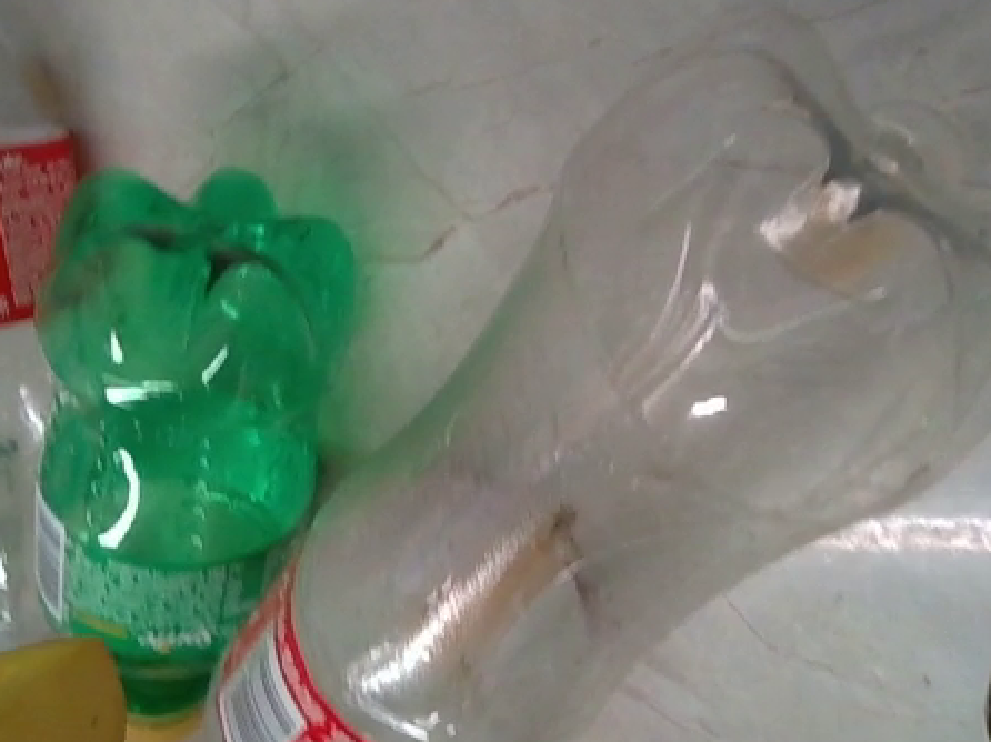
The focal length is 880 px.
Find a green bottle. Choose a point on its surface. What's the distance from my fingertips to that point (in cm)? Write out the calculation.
Where the fingertips would meet: at (552, 680), depth ≈ 9.3 cm
Green bottle: at (189, 321), depth ≈ 16.2 cm
Ahead = object depth - fingertip depth = 16.2 - 9.3 = 6.9 cm
Right of the fingertips ≈ -6.6 cm
Down from the fingertips ≈ -4.1 cm
Total distance = sqrt(ahead^2 + right^2 + down^2) = sqrt(6.9^2 + (-6.6)^2 + (-4.1)^2) = 10.4 cm
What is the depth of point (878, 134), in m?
0.13
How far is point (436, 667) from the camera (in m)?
0.14
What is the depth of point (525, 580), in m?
0.14
